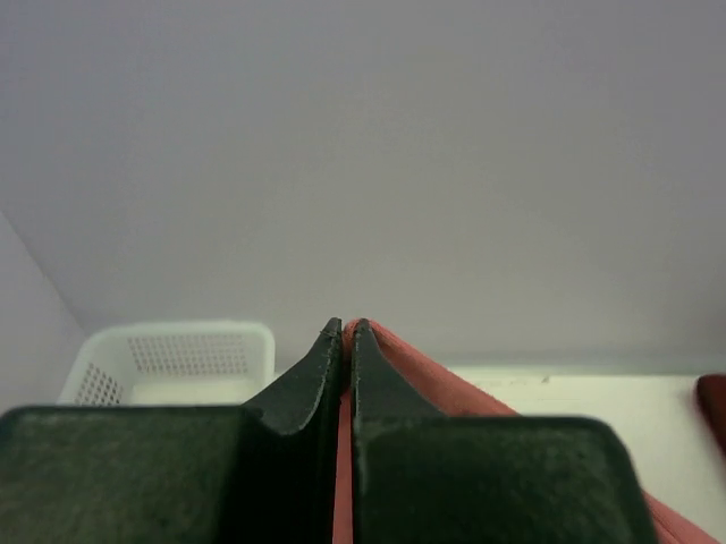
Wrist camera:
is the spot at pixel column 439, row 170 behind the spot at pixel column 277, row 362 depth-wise nope
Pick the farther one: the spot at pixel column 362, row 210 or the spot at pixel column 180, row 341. the spot at pixel column 180, row 341
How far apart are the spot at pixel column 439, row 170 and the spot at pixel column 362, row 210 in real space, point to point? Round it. about 4 inches
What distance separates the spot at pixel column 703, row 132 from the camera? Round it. about 17 inches
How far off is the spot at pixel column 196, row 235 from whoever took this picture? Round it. about 20 inches
